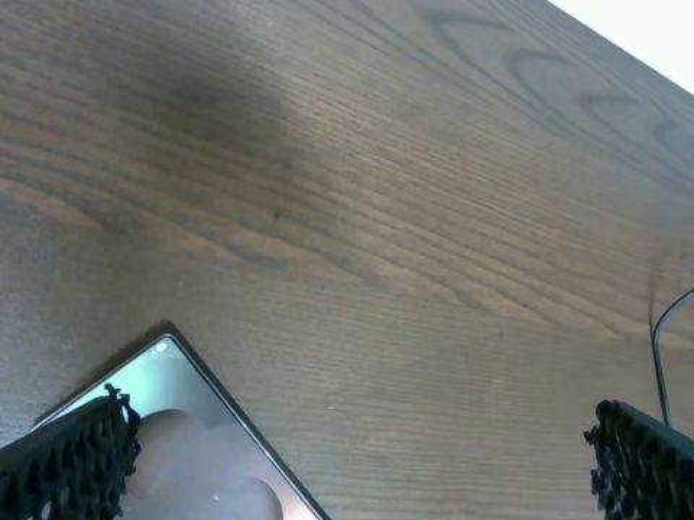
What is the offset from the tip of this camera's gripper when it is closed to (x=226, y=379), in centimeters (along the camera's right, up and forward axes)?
(-7.4, -3.5, 18.1)

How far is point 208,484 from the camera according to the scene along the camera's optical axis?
25.3 centimetres

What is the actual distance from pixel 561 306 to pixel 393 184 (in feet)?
0.64

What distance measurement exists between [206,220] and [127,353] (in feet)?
0.28

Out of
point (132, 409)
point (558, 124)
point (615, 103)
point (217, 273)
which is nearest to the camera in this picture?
point (132, 409)

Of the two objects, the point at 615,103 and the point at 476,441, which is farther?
the point at 615,103

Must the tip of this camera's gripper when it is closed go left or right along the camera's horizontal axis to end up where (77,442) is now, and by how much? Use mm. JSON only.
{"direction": "left", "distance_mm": 50}

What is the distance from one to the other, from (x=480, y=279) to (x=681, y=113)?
1.455ft

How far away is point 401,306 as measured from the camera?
338 millimetres

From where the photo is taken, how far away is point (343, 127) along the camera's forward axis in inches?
13.59

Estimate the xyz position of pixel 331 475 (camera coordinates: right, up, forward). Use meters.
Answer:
(-0.009, -0.134, 0.292)

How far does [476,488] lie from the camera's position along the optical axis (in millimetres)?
337

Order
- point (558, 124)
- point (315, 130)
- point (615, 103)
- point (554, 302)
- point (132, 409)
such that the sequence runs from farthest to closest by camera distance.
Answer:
point (615, 103) → point (558, 124) → point (554, 302) → point (315, 130) → point (132, 409)

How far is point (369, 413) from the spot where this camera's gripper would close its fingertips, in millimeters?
227

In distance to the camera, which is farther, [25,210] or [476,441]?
[476,441]

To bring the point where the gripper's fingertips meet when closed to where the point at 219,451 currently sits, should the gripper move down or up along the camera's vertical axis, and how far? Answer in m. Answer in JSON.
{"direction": "down", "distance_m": 0.070}

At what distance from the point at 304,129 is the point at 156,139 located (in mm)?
97

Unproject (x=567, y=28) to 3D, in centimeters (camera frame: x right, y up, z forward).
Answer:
(24.4, 25.7, 50.3)

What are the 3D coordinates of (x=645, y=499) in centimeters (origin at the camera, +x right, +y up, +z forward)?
(5.2, -4.2, 7.8)

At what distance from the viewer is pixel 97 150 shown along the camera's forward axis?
269 millimetres

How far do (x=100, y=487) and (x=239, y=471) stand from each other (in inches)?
7.46

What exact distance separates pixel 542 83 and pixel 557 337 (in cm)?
25.5

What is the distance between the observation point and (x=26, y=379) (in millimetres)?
235

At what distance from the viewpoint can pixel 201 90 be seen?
30.3 cm

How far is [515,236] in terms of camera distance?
40.3 cm

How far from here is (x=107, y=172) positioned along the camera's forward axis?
0.884 ft

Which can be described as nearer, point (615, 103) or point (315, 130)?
point (315, 130)
